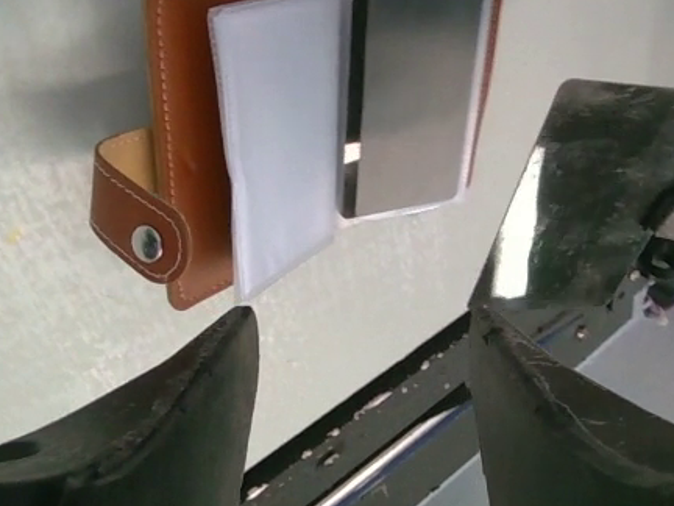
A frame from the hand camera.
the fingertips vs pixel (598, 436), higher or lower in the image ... higher
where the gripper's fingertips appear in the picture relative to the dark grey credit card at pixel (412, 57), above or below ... below
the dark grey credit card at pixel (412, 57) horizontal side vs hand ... right
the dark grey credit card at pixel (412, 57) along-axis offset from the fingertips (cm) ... 12
